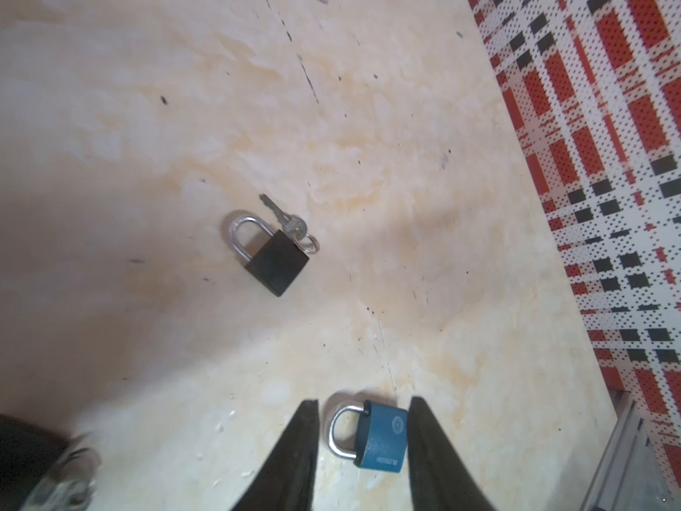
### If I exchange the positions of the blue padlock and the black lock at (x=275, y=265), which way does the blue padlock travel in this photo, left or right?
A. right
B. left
B.

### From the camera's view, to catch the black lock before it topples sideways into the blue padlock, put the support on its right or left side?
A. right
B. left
A.

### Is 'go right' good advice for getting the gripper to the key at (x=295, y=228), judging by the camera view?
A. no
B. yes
A.

